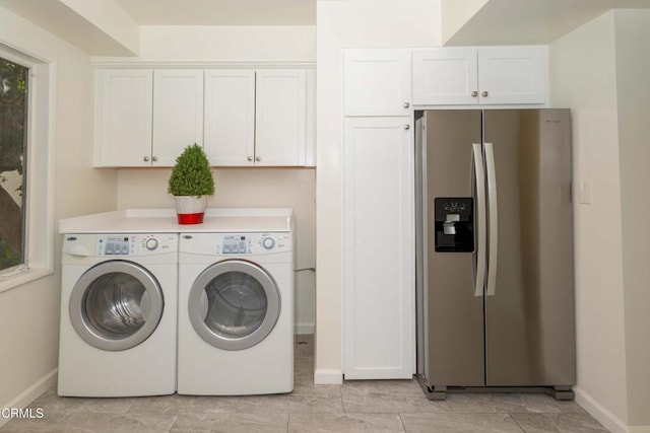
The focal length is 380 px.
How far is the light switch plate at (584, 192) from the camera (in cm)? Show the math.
Endpoints: (583, 181), (583, 204)
Real span ≈ 13.0 cm
Apparent span = 204 − 181 = 23 px
Distance from the camera = focal length × real span / apparent span = 380 × 13.0 / 23 = 214.8 cm
